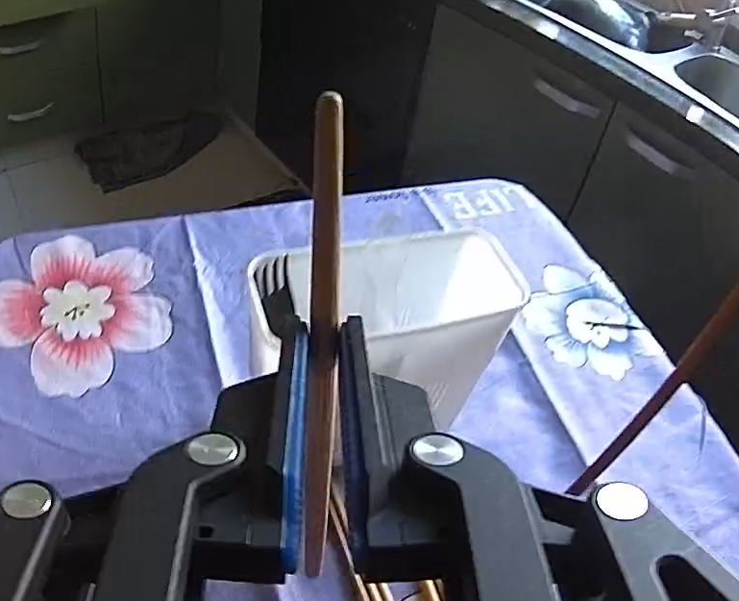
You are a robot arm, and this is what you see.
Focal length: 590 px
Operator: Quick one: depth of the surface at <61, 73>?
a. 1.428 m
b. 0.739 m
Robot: a
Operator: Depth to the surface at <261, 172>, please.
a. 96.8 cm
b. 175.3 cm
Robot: b
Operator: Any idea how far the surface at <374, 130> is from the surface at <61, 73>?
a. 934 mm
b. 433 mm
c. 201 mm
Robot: a
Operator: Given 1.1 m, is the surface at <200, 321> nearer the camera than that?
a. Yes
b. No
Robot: a
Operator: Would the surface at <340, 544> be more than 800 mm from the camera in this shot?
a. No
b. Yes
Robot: a
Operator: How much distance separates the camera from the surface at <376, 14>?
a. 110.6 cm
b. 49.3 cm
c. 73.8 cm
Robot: a
